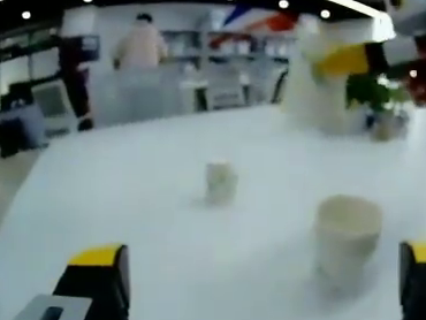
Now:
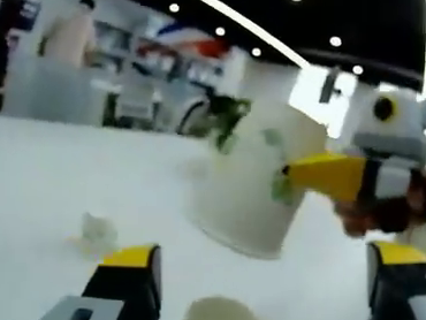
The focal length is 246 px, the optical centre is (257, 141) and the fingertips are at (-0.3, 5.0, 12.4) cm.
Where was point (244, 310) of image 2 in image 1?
[367, 202]
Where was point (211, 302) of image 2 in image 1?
[337, 198]
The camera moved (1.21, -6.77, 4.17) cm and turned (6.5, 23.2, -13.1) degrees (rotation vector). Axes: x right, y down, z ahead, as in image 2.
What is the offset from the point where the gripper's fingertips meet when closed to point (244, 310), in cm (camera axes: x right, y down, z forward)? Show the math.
In image 1: (367, 202)
Lens distortion: too large to triangulate
Depth ≈ 20.7 cm
Right of the camera ≈ -1.4 cm
Down from the camera ≈ 17.1 cm
From the fingertips = (right, down, depth) − fingertips = (-1.4, 17.1, 20.7) − (-0.3, 5.0, 12.4) = (-1.1, 12.1, 8.3) cm
Between the fingers? no
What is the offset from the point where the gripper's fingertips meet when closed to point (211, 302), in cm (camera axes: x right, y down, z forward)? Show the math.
In image 1: (337, 198)
Lens distortion: too large to triangulate
Depth ≈ 20.7 cm
Right of the camera ≈ -4.7 cm
Down from the camera ≈ 16.2 cm
From the fingertips = (right, down, depth) − fingertips = (-4.7, 16.2, 20.7) − (-0.3, 5.0, 12.4) = (-4.4, 11.2, 8.3) cm
Between the fingers? no
